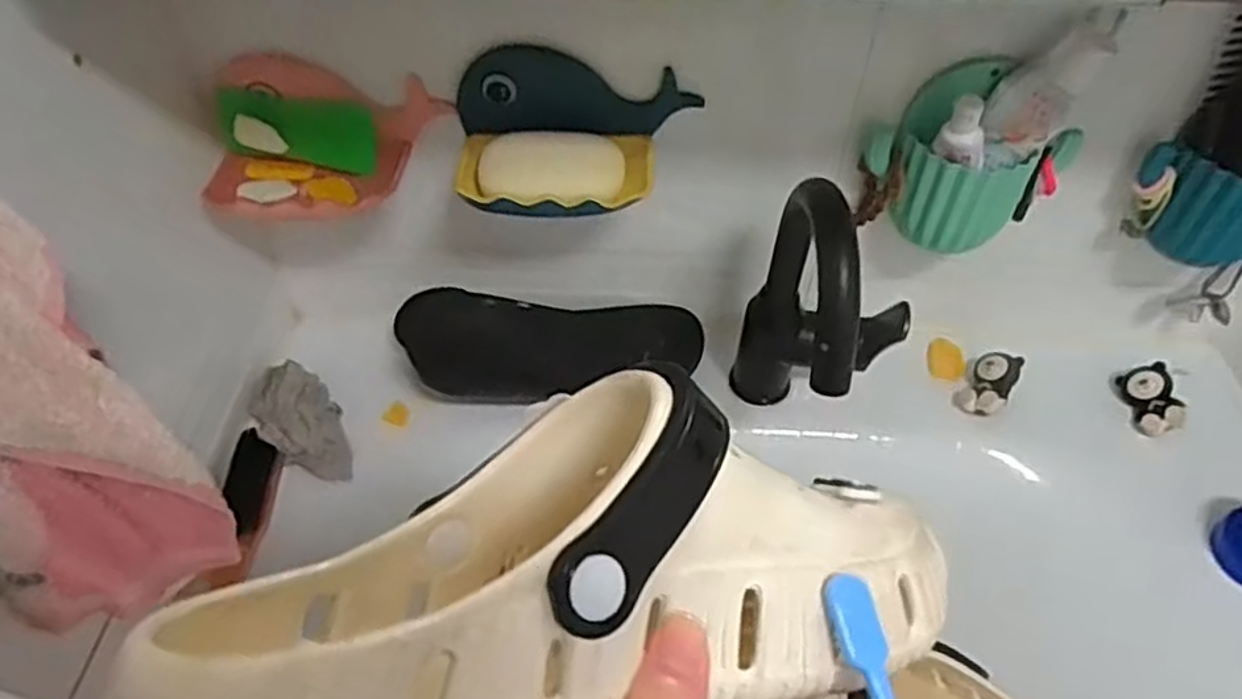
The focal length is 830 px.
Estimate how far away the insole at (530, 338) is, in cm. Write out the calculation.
Edge pixels: (394, 334), (700, 360)
Actual span ≈ 24.8 cm
Apparent span = √((700 − 394)² + (360 − 334)²) = 307 px
Distance = focal length × actual span ÷ apparent span = 830 × 24.8 ÷ 307 = 67.0 cm
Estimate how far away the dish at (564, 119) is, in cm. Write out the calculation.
Edge pixels: (455, 103), (705, 103)
Actual span ≈ 16.0 cm
Apparent span = 705 − 455 = 250 px
Distance = focal length × actual span ÷ apparent span = 830 × 16.0 ÷ 250 = 53.1 cm
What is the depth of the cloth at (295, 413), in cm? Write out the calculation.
Edge pixels: (258, 383), (352, 477)
Actual span ≈ 9.8 cm
Apparent span = √((352 − 258)² + (477 − 383)²) = 133 px
Distance = focal length × actual span ÷ apparent span = 830 × 9.8 ÷ 133 = 61.2 cm
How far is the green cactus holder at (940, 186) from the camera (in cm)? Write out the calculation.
Edge pixels: (923, 249), (1080, 128)
Actual span ≈ 13.1 cm
Apparent span = √((1080 − 923)² + (249 − 128)²) = 198 px
Distance = focal length × actual span ÷ apparent span = 830 × 13.1 ÷ 198 = 54.9 cm
